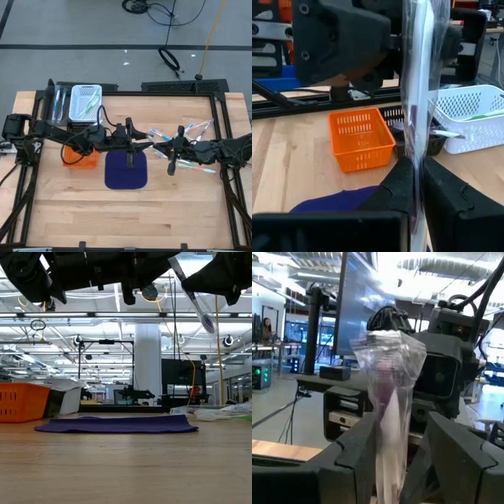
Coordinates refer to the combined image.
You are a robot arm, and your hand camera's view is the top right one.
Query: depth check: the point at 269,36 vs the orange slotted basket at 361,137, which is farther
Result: That's the orange slotted basket at 361,137.
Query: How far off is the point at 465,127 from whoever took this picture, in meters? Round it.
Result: 0.41 m or so.
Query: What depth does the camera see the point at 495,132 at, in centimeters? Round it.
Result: Its depth is about 45 cm.
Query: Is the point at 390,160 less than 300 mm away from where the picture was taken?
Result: no
